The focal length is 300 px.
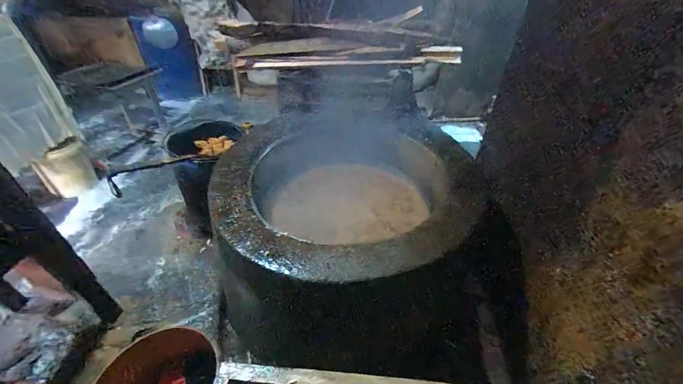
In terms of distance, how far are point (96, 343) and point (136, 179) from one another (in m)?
1.188

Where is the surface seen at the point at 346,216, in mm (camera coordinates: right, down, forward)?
(25, 110, 1371)

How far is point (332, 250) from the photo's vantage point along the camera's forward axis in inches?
34.97

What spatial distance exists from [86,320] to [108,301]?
4.20 inches

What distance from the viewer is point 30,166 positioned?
204.0cm

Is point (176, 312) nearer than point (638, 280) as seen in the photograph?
No

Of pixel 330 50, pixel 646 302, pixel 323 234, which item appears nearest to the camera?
pixel 646 302

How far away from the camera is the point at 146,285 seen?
1.569 meters

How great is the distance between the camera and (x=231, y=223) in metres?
0.985

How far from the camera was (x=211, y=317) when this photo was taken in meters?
1.382

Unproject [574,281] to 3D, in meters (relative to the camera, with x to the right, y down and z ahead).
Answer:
(0.596, 0.230, 0.767)

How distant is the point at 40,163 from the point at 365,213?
228.7cm

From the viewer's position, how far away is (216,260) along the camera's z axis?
1.598 metres

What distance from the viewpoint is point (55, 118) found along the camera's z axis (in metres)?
2.001

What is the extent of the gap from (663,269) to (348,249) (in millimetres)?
727

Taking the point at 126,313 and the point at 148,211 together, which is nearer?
the point at 126,313

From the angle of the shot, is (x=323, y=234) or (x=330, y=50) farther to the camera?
(x=330, y=50)

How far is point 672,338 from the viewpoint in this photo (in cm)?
61.8

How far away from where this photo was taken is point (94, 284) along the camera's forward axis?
1587 mm

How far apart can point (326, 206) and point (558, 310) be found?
900 mm

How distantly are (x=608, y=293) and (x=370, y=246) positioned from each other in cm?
59.5

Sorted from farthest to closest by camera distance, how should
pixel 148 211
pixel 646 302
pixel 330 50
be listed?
pixel 148 211 → pixel 330 50 → pixel 646 302

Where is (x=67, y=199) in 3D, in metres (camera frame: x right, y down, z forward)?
(-1.979, 0.052, 2.166)
